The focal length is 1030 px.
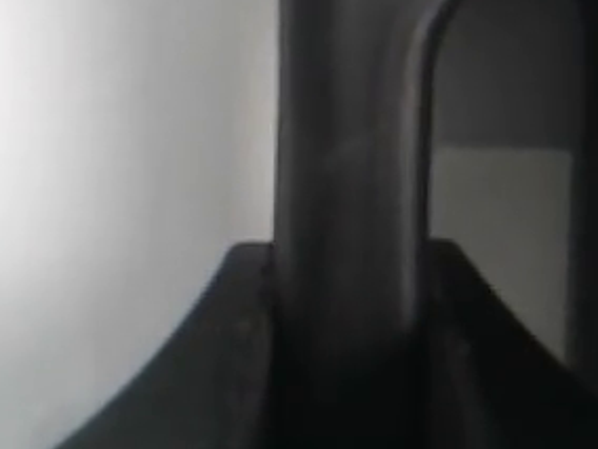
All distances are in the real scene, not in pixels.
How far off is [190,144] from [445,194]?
0.035m

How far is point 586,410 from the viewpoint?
0.271 feet

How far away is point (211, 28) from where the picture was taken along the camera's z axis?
0.122 meters

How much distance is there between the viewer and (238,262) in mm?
112

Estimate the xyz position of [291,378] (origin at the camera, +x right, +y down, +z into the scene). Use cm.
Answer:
(-0.1, 1.4, 10.0)

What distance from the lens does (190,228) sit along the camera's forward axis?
0.129 m

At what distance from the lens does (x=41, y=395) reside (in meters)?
0.134

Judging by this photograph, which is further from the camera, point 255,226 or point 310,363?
point 255,226

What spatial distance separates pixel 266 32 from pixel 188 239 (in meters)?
0.027

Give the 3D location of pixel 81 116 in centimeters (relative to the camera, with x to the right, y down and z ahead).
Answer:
(-2.6, -1.3, 12.4)

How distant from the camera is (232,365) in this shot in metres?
0.090

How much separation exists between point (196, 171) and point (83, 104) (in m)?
0.016

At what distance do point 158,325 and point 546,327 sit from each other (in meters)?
0.051

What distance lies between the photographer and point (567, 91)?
0.433 feet

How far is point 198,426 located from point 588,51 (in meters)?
0.075

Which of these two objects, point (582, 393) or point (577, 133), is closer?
point (582, 393)

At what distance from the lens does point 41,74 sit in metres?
0.123

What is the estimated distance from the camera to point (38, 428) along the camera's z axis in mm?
135

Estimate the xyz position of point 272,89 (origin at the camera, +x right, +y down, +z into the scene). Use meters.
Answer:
(-0.003, -0.016, 0.125)

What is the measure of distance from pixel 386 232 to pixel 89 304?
0.049 metres

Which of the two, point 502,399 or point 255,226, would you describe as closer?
point 502,399
